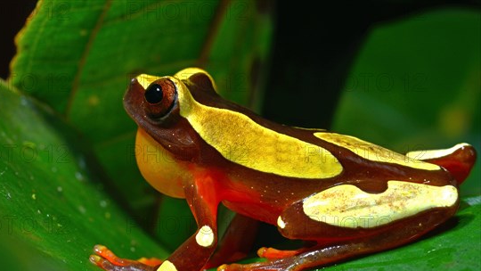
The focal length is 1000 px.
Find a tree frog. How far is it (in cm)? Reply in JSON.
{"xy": [274, 185], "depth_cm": 10.0}
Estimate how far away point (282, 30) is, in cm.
13.1
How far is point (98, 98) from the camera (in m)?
0.116
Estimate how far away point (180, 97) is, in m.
0.099
